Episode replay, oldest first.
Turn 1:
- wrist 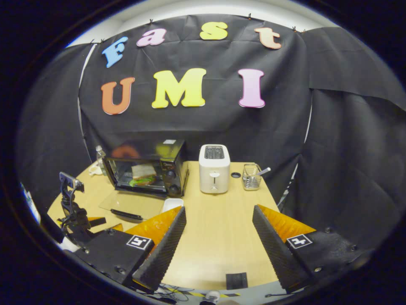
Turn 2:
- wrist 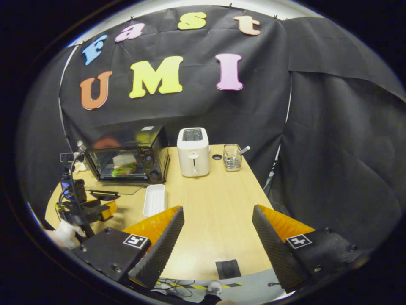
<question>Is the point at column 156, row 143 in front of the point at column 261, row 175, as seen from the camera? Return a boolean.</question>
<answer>True</answer>
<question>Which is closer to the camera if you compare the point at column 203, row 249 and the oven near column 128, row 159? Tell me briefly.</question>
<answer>The nearer one is the point at column 203, row 249.</answer>
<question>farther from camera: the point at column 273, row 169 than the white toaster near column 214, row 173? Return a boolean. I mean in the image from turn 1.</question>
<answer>True</answer>
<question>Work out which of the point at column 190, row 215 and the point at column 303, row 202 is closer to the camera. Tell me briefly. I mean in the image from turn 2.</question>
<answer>The point at column 190, row 215, by the look of it.</answer>
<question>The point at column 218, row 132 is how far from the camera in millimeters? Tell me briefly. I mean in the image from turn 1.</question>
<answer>Estimated at 814 millimeters.</answer>
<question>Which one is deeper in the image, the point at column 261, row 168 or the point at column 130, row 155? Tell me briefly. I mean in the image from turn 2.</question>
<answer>The farther one is the point at column 261, row 168.</answer>
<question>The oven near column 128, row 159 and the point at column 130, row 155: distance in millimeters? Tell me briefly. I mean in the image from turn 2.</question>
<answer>Approximately 29 millimeters.</answer>
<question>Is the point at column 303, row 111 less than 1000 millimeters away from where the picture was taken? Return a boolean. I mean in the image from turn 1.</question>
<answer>True</answer>
